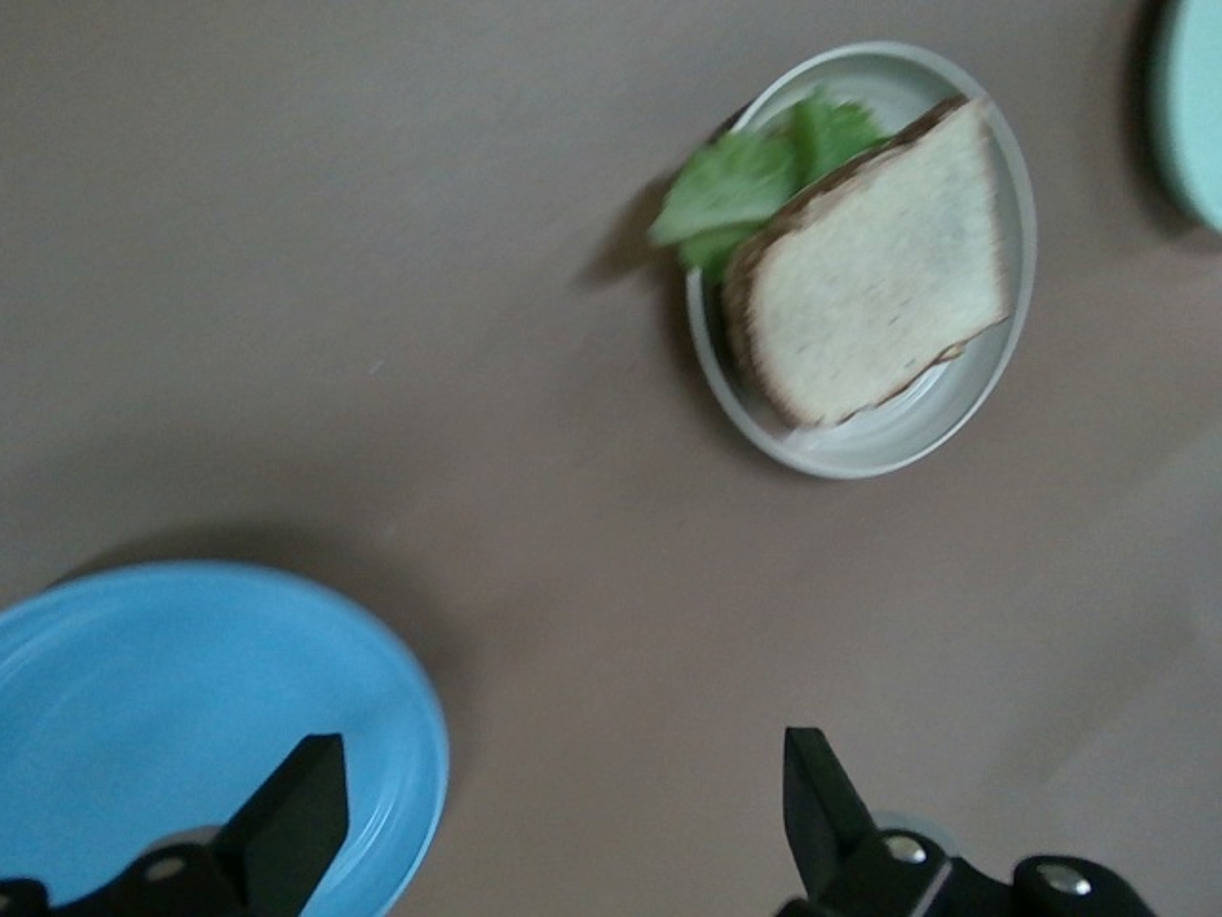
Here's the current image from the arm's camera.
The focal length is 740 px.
Looking at the slice near 867,285, how wide is it? Report lengths in cm. Approximately 13.6cm.
Along the viewing direction, how far away is the slice near 867,285? Report lengths in cm. Approximately 32.1cm.
Camera-to-blue plate near 1186,67 range? Report lengths in cm. Approximately 41.2cm.
